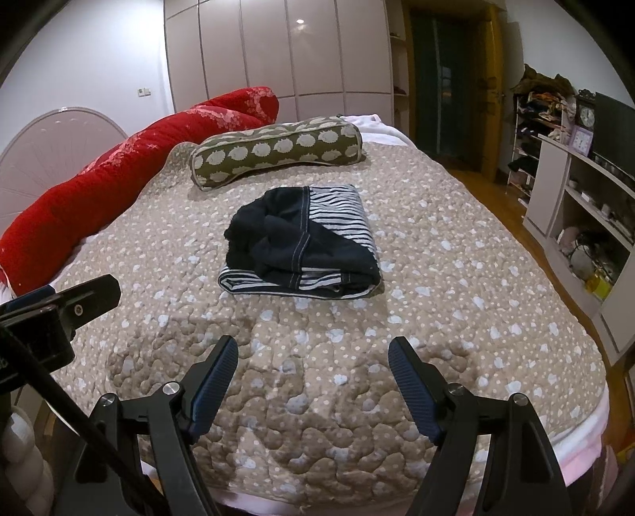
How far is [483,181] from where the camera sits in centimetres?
181.5

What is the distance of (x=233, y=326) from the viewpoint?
0.671 ft

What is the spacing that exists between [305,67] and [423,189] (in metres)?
1.984

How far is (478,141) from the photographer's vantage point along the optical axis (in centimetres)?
190.0

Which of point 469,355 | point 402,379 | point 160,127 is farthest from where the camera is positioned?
point 160,127

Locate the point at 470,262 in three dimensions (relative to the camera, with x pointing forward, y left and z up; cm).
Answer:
(23.6, -17.8, 1.2)

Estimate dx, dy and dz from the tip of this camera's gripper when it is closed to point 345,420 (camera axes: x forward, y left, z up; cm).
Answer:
(0.8, -2.0, -5.9)

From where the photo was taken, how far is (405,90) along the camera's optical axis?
192.8 cm

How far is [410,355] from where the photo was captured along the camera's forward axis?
0.308ft

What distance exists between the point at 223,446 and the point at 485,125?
287.8cm

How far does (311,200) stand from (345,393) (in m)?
0.193

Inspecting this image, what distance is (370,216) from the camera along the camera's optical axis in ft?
1.032

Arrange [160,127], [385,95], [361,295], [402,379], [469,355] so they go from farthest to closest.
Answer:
[385,95] > [160,127] > [361,295] > [469,355] > [402,379]

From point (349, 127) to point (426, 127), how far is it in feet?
8.804

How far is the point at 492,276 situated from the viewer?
216 mm

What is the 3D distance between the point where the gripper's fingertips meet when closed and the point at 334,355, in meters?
0.055

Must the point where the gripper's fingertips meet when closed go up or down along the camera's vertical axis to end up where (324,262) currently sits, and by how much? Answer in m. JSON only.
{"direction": "up", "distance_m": 0.045}

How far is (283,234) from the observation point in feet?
0.691

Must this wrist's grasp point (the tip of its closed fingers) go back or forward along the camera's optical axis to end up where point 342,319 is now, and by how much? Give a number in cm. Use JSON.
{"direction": "forward", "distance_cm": 7.2}

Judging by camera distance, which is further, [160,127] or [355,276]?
[160,127]

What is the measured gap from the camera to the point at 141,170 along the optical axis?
517 mm

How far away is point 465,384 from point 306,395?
117mm

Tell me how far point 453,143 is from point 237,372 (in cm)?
328.1

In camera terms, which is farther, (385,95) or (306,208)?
(385,95)

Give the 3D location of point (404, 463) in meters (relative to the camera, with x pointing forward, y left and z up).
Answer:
(0.112, -0.058, -0.121)

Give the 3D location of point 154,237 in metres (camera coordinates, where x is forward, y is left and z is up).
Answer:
(0.348, 0.267, 0.060)

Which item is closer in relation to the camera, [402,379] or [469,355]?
[402,379]
